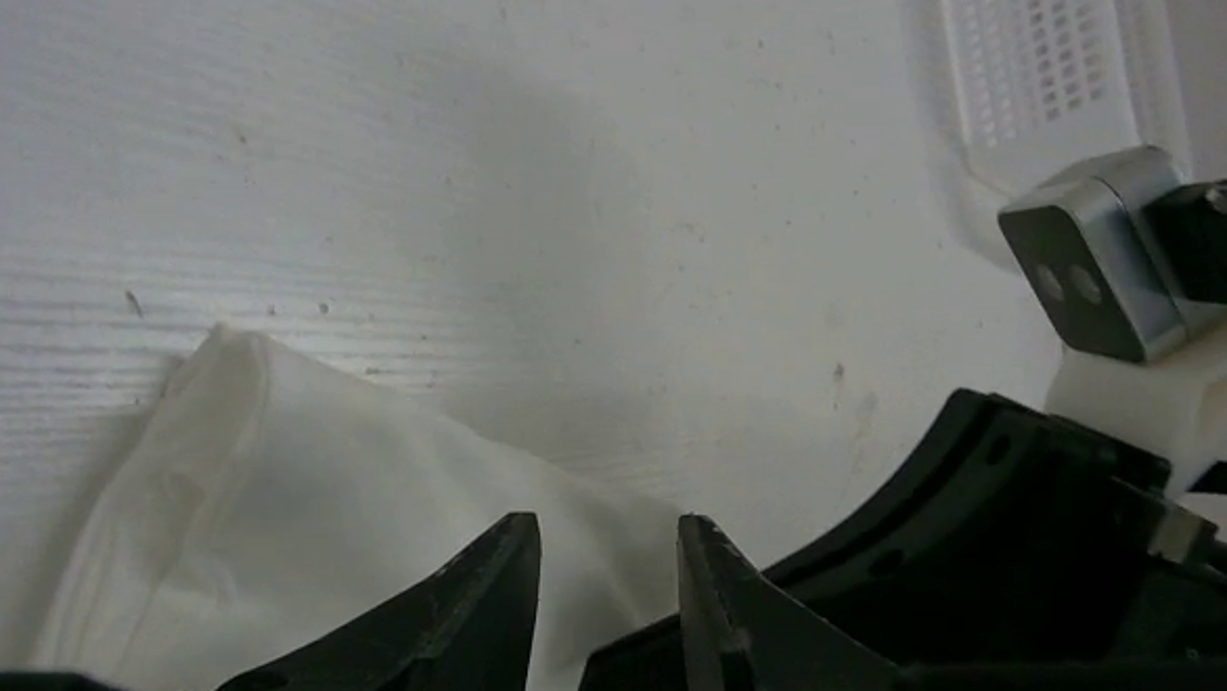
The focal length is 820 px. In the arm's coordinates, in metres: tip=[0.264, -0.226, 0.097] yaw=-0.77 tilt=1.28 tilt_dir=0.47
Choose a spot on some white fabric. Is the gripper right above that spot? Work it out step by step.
White fabric: at (289, 493)
Where the gripper would land: (379, 565)
Gap right in the picture ≈ -0.025 m
Gap up in the picture ≈ 0.015 m
Picture right, in the arm's axes = (cos(yaw), sin(yaw)) = (cos(-0.77), sin(-0.77)) = (0.718, -0.696)
Picture up, in the arm's axes = (-sin(yaw), cos(yaw)) = (0.696, 0.718)
Move = gap right × picture right + gap up × picture up = -0.025 × (0.718, -0.696) + 0.015 × (0.696, 0.718) = (-0.008, 0.028) m
Goal = tip + move = (0.264, -0.226) + (-0.008, 0.028) = (0.256, -0.198) m
Length of the move = √((-0.008)² + 0.028²) = 0.029 m
Lined up (within 0.02 m)? 0.029 ≥ 0.02, so no
